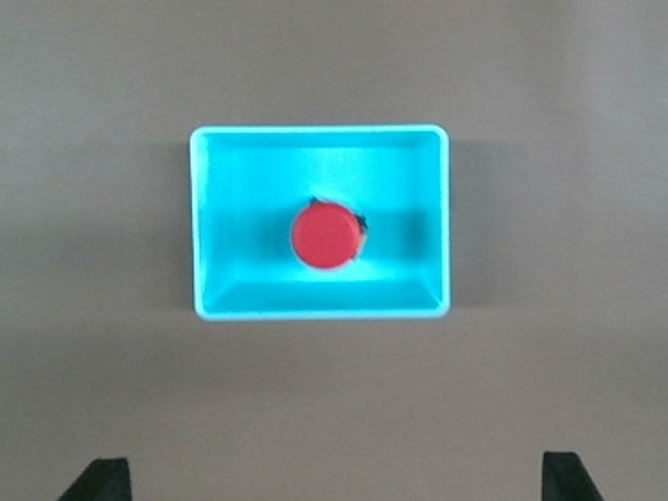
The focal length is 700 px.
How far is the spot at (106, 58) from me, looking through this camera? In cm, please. 46.0
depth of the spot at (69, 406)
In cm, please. 48.9
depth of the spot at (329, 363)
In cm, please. 47.7
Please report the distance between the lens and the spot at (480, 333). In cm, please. 46.9
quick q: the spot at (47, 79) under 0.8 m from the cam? Yes
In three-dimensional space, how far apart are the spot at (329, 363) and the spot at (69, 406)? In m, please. 0.178
